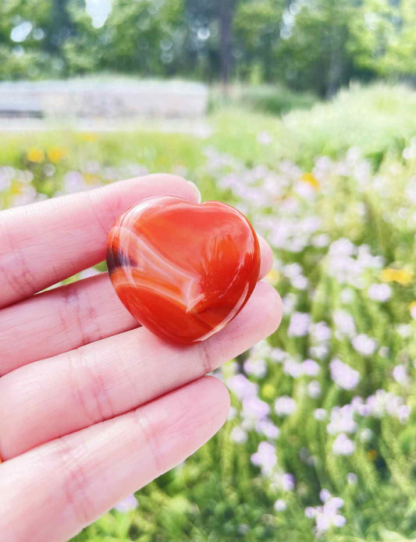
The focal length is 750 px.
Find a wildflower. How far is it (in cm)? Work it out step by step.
Location: (326, 515)
Opposite edges: (315, 522), (343, 505)
Size in pixels = sqrt((343 - 315)**2 + (522 - 505)**2) = 33 px
Real size ~ 3.7 cm
Depth = focal length * real size / size in pixels = 750 * 3.7 / 33 = 84.1 cm
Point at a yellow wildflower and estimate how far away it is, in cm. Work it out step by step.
Location: (396, 276)
Opposite edges: (382, 274), (412, 278)
Size in pixels = sqrt((412 - 382)**2 + (278 - 274)**2) = 30 px
Real size ~ 4.7 cm
Depth = focal length * real size / size in pixels = 750 * 4.7 / 30 = 117.5 cm
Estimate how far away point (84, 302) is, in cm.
92.7
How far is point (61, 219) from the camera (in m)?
0.93
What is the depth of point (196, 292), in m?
0.80
